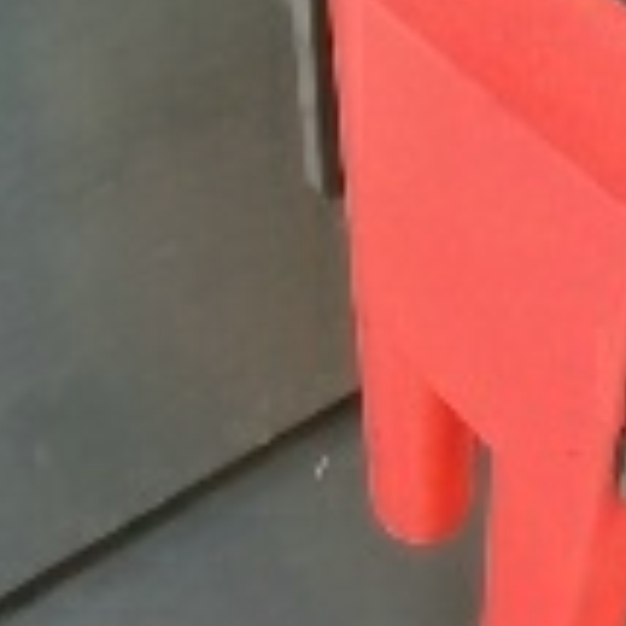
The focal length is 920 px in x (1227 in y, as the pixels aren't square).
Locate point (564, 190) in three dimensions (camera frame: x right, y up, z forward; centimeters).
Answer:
(3.1, 1.1, 11.2)

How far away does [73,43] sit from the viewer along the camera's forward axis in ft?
0.881

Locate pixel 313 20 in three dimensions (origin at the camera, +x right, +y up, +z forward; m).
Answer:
(0.001, 0.034, 0.152)

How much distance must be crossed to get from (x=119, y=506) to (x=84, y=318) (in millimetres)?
41

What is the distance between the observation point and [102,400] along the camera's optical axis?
269mm

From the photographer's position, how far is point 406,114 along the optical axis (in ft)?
0.435

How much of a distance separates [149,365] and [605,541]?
0.162 metres

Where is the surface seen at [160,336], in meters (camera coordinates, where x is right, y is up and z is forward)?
(-0.043, -0.006, 0.274)

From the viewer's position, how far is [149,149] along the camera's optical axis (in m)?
0.273

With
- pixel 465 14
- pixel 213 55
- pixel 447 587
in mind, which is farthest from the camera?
pixel 213 55

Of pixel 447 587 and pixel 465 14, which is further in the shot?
pixel 447 587

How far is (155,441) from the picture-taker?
0.896 feet

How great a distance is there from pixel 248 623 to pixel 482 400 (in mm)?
133

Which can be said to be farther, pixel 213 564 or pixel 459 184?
pixel 213 564

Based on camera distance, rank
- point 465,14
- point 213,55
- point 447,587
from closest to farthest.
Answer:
point 465,14 → point 447,587 → point 213,55

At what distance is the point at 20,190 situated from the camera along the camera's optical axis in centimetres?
26.5

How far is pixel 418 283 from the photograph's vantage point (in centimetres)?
14.8

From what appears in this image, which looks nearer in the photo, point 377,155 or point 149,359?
point 377,155

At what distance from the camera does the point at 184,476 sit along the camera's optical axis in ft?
0.902

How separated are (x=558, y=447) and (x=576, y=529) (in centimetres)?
1.2

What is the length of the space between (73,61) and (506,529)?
16.8cm

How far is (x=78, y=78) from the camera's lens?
0.882 ft
